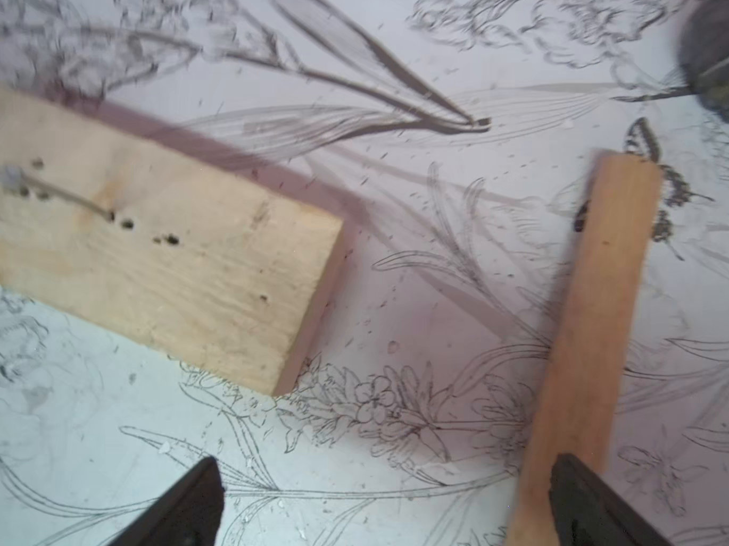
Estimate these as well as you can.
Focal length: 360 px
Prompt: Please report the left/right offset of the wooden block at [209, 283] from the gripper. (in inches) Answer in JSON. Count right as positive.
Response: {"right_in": -3.1}

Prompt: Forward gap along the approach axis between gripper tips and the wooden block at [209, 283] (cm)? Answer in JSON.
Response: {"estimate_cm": 7.6}

